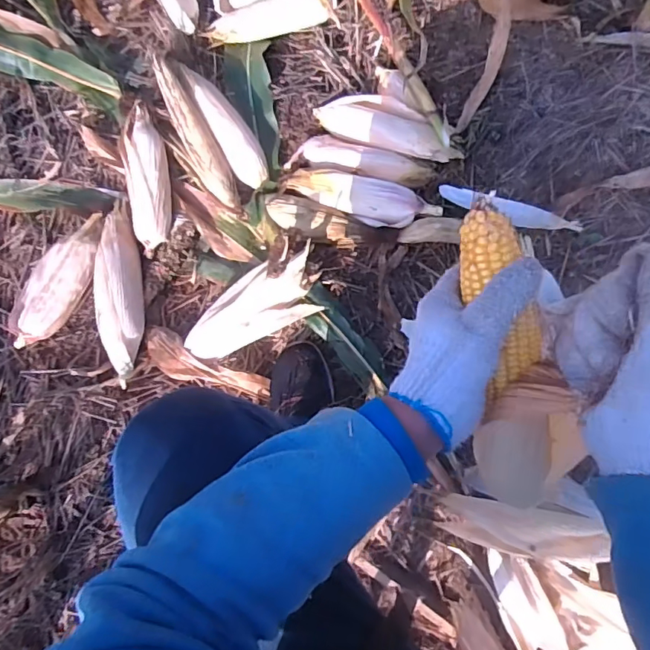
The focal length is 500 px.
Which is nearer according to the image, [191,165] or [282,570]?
[282,570]

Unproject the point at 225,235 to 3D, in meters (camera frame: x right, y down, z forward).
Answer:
(-0.175, -0.158, 0.887)

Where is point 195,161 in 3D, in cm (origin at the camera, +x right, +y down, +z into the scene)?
(-21.8, -27.6, 84.9)

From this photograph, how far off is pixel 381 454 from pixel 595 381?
137 mm

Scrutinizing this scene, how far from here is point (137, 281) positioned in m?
0.862

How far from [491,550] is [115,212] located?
815 mm

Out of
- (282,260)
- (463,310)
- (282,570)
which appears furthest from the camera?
(282,260)

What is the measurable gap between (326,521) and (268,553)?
1.60 inches

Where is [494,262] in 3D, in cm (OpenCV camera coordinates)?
(11.5, -4.2, 34.0)

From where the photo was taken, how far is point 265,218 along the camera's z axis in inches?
33.48

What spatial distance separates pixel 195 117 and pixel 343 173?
26.5 centimetres

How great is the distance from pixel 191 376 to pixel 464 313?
585 mm

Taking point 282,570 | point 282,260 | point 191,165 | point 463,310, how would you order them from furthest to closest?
point 191,165 > point 282,260 > point 463,310 > point 282,570

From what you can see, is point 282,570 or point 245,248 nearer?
point 282,570

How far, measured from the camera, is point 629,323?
28.6cm

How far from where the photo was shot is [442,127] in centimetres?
81.3

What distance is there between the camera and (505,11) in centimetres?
79.0

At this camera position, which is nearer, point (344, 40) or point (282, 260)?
point (282, 260)

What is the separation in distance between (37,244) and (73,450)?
381 mm

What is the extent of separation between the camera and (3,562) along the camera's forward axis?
83.1 centimetres

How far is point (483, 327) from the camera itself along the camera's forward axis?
1.069 feet

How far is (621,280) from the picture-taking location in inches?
11.54

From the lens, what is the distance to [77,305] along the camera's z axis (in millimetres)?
885
